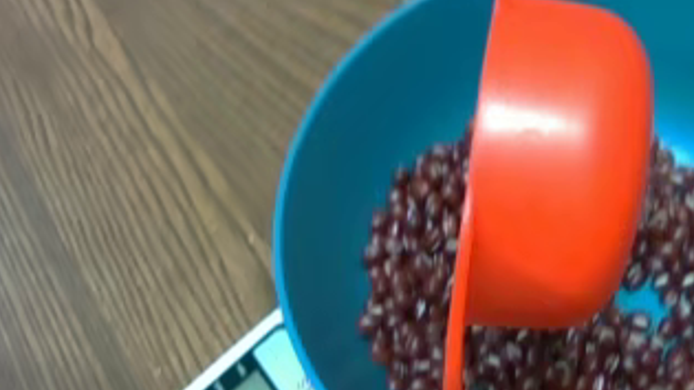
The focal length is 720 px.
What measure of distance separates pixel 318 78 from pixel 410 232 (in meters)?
0.147

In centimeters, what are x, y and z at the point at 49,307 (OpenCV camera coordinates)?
(-12.6, 4.9, 33.0)

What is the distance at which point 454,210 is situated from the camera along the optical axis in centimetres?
22.9

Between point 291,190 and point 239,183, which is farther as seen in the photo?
point 239,183

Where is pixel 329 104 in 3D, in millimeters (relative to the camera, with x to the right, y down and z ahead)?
(-4, -25, 211)

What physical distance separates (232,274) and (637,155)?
226mm

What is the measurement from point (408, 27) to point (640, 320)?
0.369ft

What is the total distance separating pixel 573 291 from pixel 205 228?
0.772 feet

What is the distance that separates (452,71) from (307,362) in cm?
11.1

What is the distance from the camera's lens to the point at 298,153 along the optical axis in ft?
0.666

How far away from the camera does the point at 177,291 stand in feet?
1.035

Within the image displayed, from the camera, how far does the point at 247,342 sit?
272mm

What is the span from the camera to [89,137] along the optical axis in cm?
37.4

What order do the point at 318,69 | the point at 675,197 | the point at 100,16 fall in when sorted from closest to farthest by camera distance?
the point at 675,197 < the point at 318,69 < the point at 100,16

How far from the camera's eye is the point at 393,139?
23.5cm

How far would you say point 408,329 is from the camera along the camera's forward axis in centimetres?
20.8

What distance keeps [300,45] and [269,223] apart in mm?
99

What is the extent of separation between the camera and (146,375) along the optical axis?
300 mm

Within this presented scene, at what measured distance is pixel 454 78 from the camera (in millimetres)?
236

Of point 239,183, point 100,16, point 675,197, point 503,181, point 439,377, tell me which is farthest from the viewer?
point 100,16

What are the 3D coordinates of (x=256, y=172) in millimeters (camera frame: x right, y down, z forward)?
(-39, -9, 336)

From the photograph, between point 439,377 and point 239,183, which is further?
point 239,183
